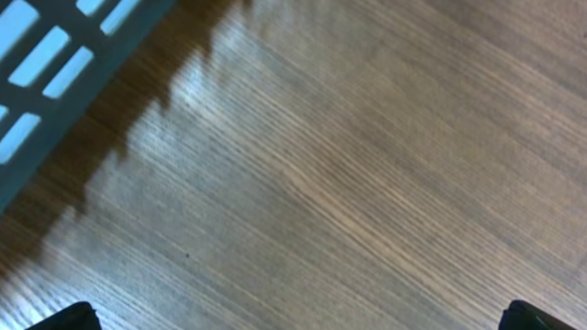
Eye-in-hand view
The displacement from the fingertips to the grey basket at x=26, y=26 in the end-effector frame is 0.094 m to the left, 0.060 m up and 0.075 m forward.
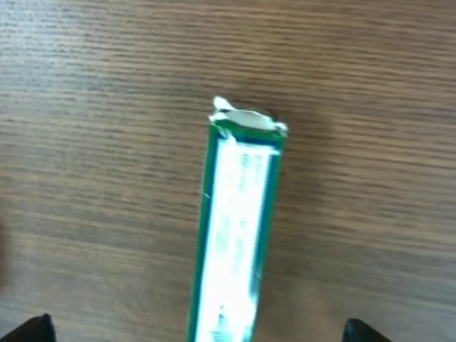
The displacement from the fingertips to the green box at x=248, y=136 in the end-effector frame is 0.016 m to the right, 0.030 m up and 0.052 m forward.
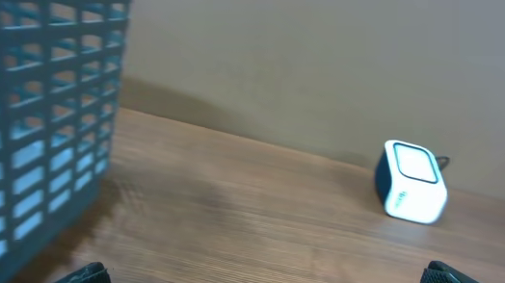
The displacement from the fingertips to the basket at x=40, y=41 in the end-effector frame is 0.143 m to the left, 0.058 m up and 0.139 m forward.
